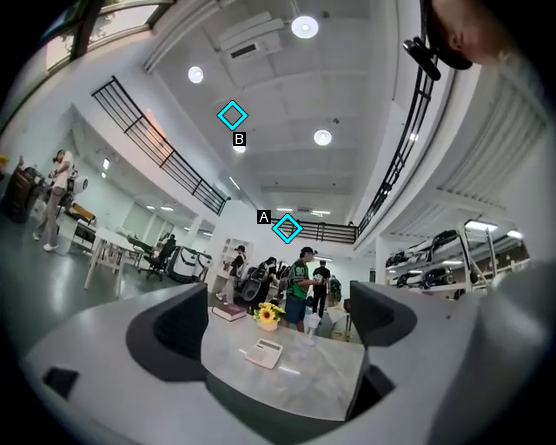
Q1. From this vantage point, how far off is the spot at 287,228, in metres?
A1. 6.11

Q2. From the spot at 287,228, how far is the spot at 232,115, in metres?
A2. 5.28

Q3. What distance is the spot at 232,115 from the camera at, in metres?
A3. 3.99

